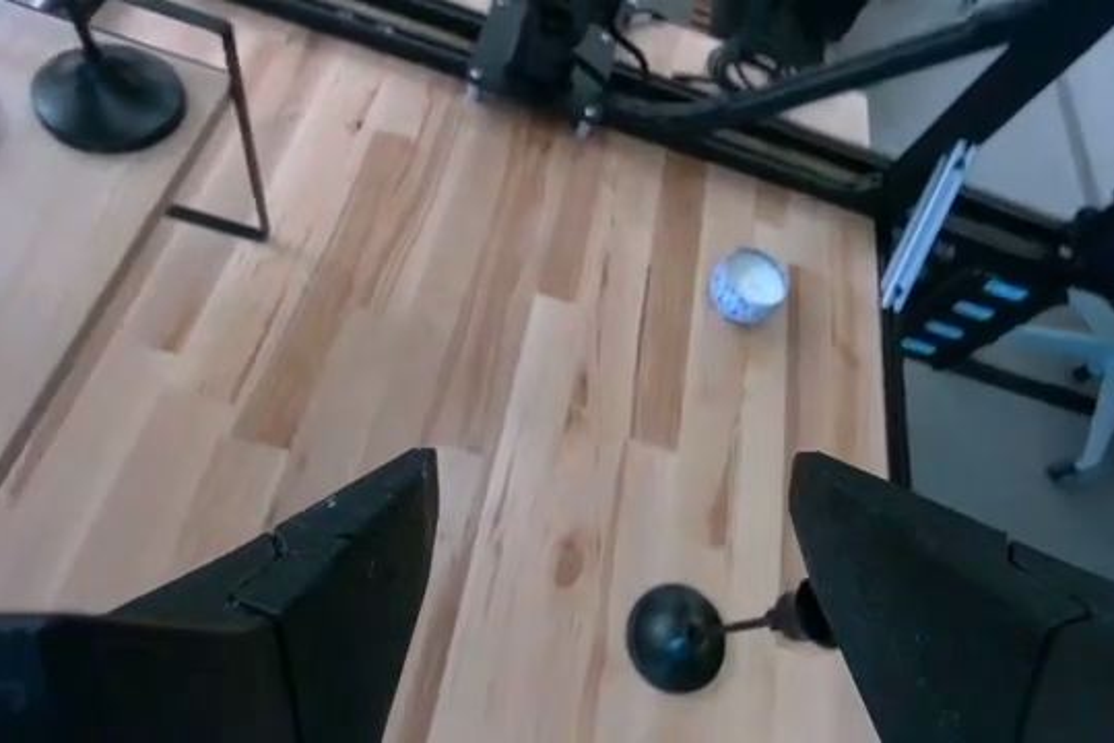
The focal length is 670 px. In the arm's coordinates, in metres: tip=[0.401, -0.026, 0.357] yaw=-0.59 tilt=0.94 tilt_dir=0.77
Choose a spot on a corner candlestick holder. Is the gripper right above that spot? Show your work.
Corner candlestick holder: at (106, 89)
Where the gripper would land: (420, 716)
Offset right in the image ≈ -0.200 m
Offset up in the image ≈ 0.256 m
Image right, in the arm's axes = (cos(yaw), sin(yaw)) = (cos(-0.59), sin(-0.59)) = (0.831, -0.556)
Image up, in the arm's axes = (-sin(yaw), cos(yaw)) = (0.556, 0.831)
Move = offset right × image right + offset up × image up = -0.200 × (0.831, -0.556) + 0.256 × (0.556, 0.831) = (-0.024, 0.324) m
New position = tip + move = (0.401, -0.026) + (-0.024, 0.324) = (0.377, 0.298) m
Distance to move = √((-0.024)² + 0.324²) = 0.325 m
Lined up (within 0.02 m)? 0.325 ≥ 0.02, so no
